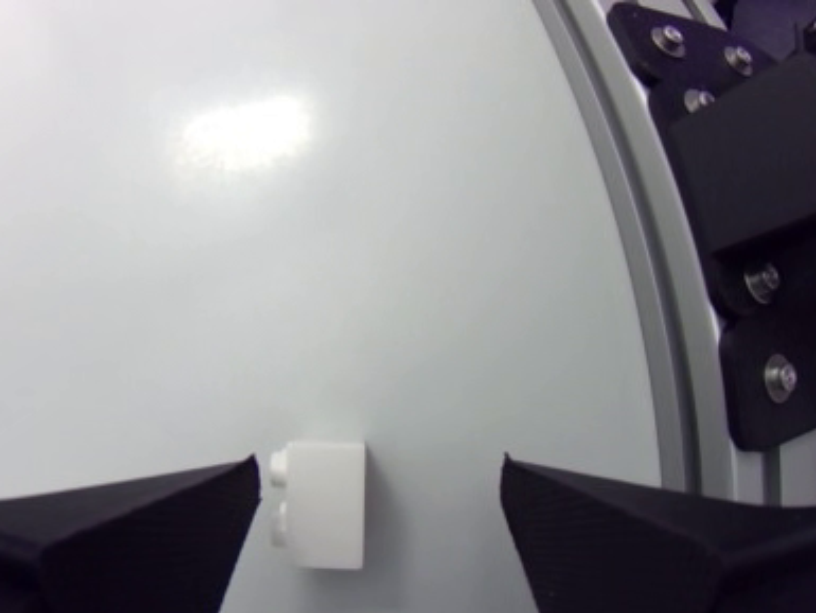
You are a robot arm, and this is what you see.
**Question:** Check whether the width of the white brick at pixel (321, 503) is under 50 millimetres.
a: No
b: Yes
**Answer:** b: Yes

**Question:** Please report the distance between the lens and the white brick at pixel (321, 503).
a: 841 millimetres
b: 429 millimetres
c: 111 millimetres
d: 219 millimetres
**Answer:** c: 111 millimetres

